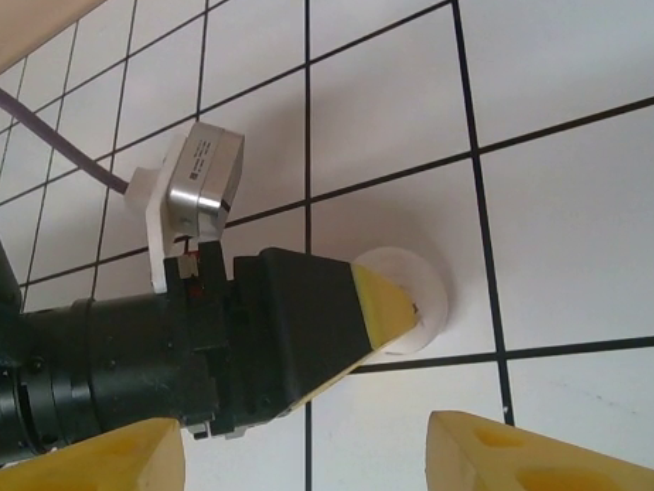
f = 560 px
Prompt: Does point [29, 435] or the case at pixel [431, 293] sit farther from the camera?
(A) point [29, 435]
(B) the case at pixel [431, 293]
Response: B

Prompt: What is the depth value of point [191, 280]?
(A) 0.367 m
(B) 0.194 m
Response: B

Prompt: What's farther from the viewpoint: point [442, 474] or point [462, 187]?
(A) point [442, 474]
(B) point [462, 187]
Response: B

Prompt: Point [299, 237] is how far from the camera?
(A) 0.496 m
(B) 0.141 m
(C) 0.326 m
(D) 0.214 m
Response: C

Prompt: So how far away from us is point [170, 92] in this picture?
(A) 0.443 m
(B) 1.584 m
(C) 1.036 m
(D) 0.677 m
Response: A

Prompt: How long would a straight line from point [170, 92] to the case at pixel [431, 293] be?
(A) 0.445 m
(B) 0.291 m
(C) 0.191 m
(D) 0.680 m
Response: B

